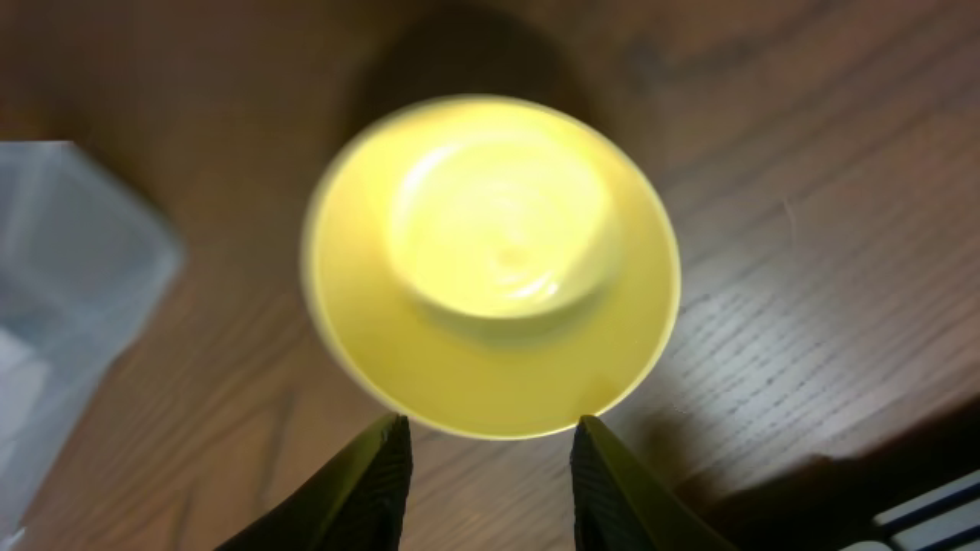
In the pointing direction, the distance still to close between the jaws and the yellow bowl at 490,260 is 4.5 in.
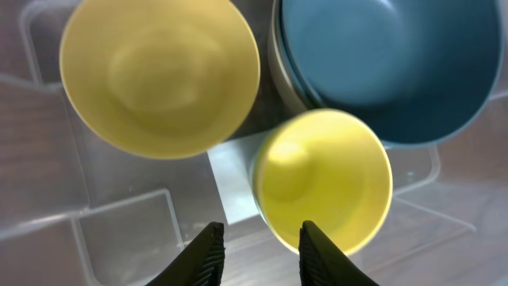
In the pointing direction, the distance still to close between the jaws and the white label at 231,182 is 4.8 in.
